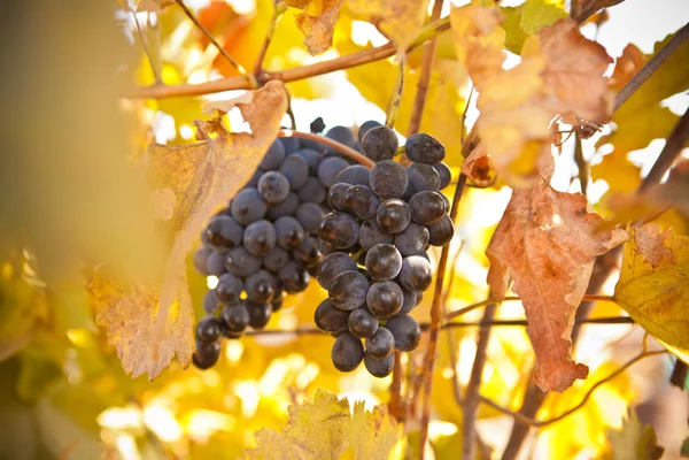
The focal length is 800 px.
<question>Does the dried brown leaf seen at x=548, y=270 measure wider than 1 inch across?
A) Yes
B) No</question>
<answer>A) Yes</answer>
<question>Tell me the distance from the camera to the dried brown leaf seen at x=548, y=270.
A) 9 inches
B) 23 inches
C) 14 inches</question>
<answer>C) 14 inches</answer>
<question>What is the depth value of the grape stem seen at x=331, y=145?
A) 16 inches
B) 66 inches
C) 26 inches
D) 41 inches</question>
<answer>A) 16 inches</answer>
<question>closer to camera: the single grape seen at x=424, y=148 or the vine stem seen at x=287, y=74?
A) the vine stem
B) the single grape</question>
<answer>B) the single grape</answer>
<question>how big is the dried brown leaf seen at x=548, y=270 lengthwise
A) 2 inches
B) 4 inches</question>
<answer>B) 4 inches</answer>
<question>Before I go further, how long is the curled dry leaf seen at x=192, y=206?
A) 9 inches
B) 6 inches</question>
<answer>B) 6 inches</answer>
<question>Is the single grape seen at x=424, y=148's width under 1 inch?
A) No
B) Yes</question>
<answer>B) Yes</answer>
